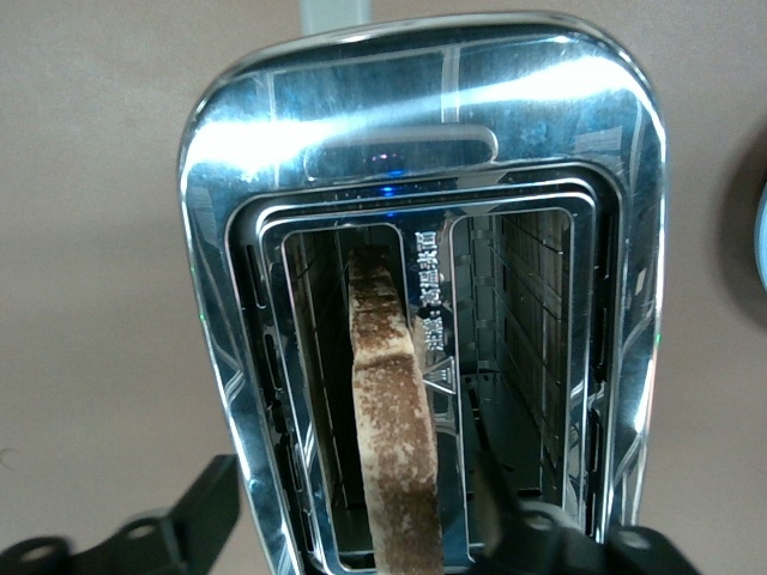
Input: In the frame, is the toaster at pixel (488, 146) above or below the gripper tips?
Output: Above.
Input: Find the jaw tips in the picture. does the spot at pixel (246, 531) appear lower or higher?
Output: Lower.
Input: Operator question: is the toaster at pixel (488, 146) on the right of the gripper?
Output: Yes.
